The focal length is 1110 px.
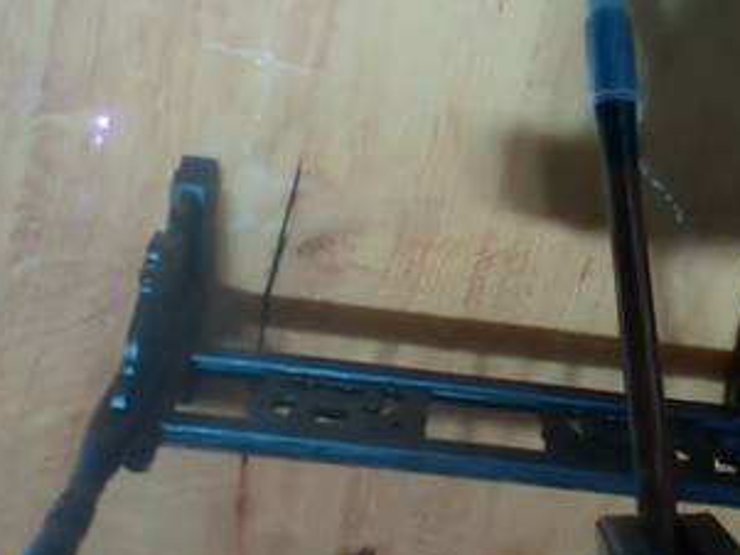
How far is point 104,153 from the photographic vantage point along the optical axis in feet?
1.502

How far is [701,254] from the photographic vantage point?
462mm

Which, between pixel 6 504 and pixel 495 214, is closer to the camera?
pixel 495 214

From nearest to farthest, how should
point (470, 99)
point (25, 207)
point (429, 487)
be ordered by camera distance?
point (470, 99)
point (25, 207)
point (429, 487)

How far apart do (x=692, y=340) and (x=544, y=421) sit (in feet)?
0.378

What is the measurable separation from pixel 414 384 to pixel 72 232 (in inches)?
6.45

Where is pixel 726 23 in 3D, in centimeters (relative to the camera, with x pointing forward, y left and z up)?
(42.3, -13.8, 9.9)

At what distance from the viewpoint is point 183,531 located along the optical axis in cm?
53.2

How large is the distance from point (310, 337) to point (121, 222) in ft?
0.302

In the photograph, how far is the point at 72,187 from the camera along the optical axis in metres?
0.465

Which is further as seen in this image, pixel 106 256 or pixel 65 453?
pixel 65 453

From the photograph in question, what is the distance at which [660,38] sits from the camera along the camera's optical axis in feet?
1.399

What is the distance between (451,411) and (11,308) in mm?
194

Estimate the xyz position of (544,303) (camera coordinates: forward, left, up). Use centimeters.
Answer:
(47.5, -7.5, -1.1)

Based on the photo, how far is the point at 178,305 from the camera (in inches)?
16.45

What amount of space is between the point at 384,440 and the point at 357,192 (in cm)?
12.6

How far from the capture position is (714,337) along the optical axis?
478 mm

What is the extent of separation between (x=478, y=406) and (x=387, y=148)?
113 millimetres

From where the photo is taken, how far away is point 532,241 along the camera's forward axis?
1.523ft

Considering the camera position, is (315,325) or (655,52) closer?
(655,52)

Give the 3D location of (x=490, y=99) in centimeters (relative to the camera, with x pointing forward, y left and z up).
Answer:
(44.0, -4.8, 7.1)

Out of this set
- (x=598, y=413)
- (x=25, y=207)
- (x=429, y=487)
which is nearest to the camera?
(x=598, y=413)

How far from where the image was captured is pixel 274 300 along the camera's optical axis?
0.481 m
